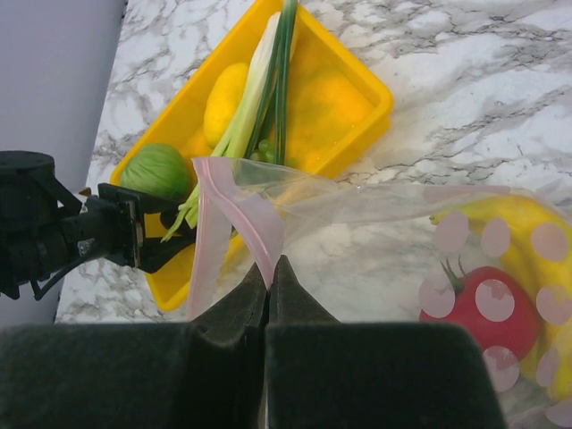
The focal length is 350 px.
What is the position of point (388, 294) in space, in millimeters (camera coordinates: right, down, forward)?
(105, 82, 367)

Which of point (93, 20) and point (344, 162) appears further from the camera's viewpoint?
point (93, 20)

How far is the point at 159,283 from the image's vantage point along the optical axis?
465mm

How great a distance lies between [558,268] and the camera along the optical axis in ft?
0.812

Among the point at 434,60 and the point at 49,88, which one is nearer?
the point at 434,60

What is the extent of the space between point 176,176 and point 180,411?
47.3 centimetres

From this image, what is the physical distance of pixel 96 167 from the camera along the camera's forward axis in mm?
676

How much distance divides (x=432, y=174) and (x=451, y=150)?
31 millimetres

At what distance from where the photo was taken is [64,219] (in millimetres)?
351

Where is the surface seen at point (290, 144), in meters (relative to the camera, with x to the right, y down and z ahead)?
(0.002, -0.093, 0.455)

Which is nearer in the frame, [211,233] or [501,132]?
[211,233]

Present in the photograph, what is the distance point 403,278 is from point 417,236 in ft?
0.150

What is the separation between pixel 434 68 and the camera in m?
0.380

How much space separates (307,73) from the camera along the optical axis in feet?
1.505

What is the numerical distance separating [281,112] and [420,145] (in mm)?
164

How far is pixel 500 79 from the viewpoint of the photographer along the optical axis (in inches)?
13.60

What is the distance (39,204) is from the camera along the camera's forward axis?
0.326 meters
